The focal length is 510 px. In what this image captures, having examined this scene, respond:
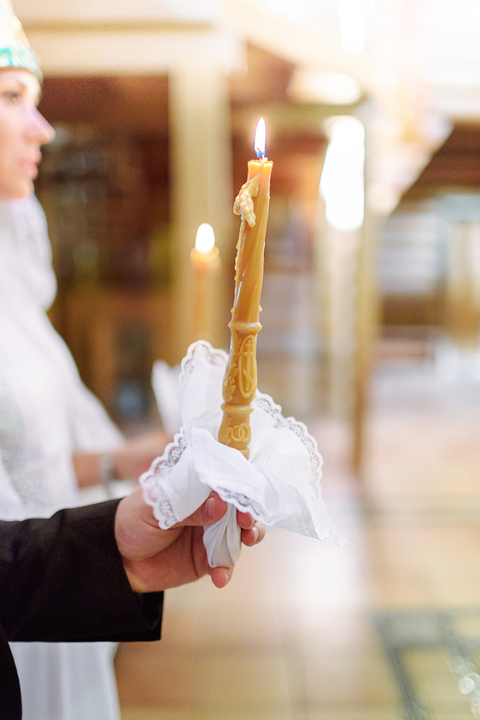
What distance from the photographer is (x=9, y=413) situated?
59 cm

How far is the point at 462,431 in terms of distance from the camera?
288 centimetres

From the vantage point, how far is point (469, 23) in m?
1.72

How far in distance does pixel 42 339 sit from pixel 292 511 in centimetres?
51

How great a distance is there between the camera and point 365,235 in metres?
2.13

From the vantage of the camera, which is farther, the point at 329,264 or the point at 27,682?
the point at 329,264

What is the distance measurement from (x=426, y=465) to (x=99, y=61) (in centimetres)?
202

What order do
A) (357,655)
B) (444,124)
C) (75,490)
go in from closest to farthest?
(75,490) → (357,655) → (444,124)

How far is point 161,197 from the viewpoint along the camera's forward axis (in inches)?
115

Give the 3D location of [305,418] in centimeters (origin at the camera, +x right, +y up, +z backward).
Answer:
(39, -35, -304)

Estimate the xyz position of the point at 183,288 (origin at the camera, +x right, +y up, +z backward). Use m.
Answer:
(-0.15, 0.19, -1.37)

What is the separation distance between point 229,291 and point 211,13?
2.01m

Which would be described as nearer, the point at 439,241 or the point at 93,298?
the point at 93,298

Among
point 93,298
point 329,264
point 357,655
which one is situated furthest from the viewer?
point 329,264

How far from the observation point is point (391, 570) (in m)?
1.47

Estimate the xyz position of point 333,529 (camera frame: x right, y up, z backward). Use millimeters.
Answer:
(70, -127, -381)

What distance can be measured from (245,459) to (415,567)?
1360 millimetres

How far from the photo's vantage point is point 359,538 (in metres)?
1.66

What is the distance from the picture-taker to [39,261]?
817mm

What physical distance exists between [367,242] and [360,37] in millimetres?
755

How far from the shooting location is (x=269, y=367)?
12.6ft

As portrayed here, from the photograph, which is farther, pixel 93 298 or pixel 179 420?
pixel 93 298

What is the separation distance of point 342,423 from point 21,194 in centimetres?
258
